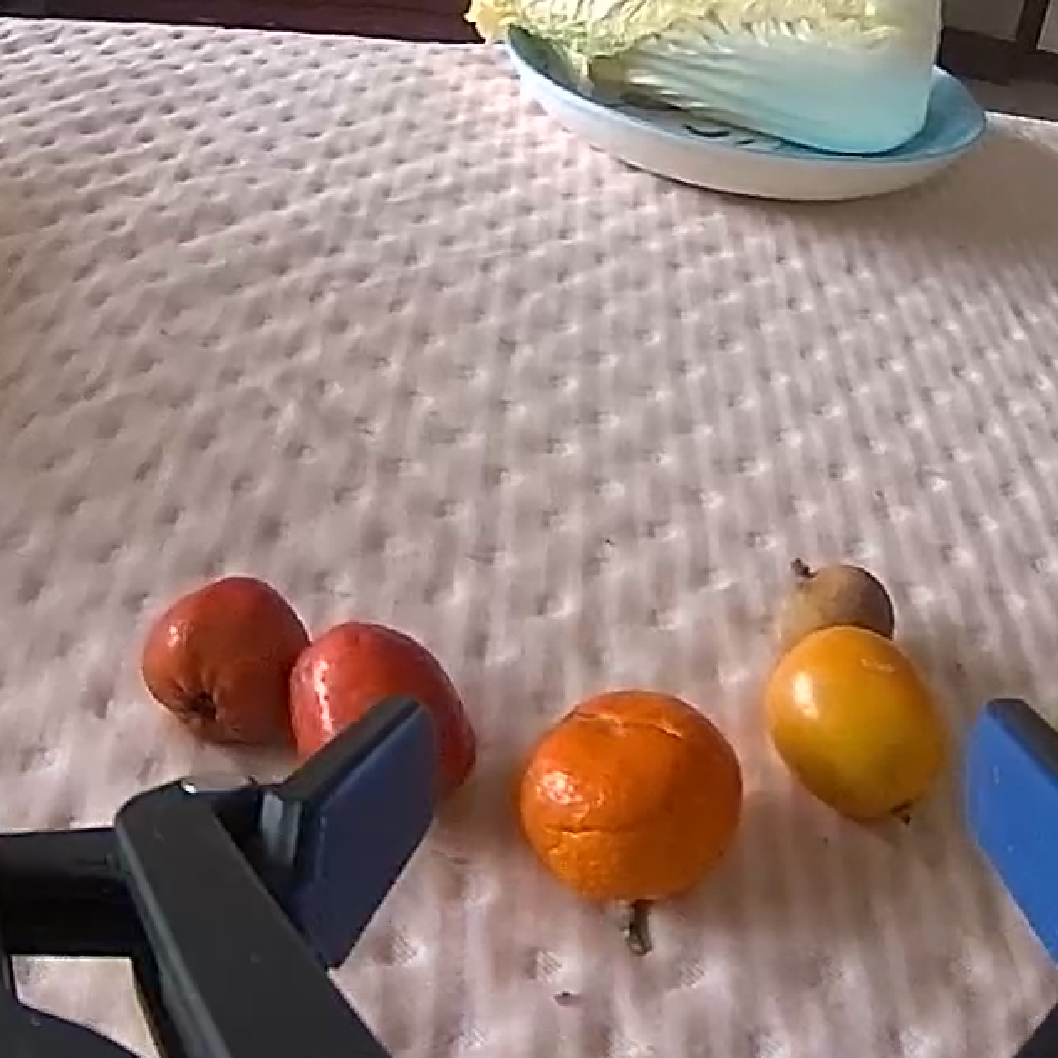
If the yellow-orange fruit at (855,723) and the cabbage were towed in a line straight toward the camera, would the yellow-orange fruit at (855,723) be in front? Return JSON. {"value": "yes"}
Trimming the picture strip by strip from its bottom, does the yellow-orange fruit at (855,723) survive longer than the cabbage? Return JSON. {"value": "no"}
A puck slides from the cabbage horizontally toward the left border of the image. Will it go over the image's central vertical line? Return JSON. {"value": "yes"}
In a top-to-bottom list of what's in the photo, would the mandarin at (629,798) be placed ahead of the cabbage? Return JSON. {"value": "no"}
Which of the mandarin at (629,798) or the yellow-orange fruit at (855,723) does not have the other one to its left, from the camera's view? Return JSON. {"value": "the mandarin"}
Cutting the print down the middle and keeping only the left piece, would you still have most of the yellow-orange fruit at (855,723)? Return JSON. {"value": "no"}
